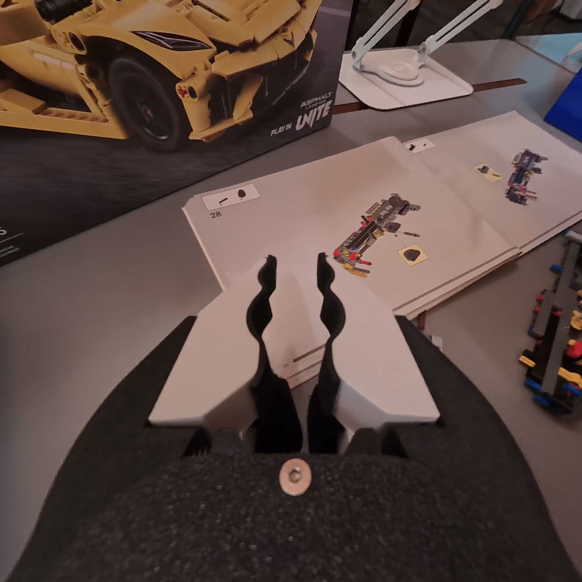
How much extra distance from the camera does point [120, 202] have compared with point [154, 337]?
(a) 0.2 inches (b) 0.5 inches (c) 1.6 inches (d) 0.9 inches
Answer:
(c) 1.6 inches
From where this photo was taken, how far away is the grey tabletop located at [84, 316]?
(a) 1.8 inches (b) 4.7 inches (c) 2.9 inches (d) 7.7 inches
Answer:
(d) 7.7 inches
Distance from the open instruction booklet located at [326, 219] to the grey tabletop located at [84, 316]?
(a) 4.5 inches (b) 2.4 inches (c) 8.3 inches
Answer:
(c) 8.3 inches
